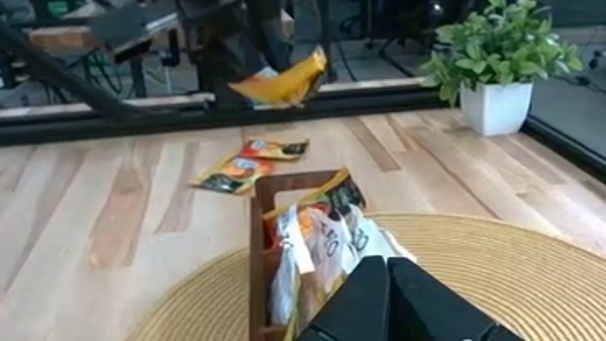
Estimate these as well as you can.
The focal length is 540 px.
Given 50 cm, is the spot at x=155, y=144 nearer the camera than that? no
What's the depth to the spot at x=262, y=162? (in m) about 0.615 m
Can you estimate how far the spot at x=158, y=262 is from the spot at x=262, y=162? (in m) about 0.214 m
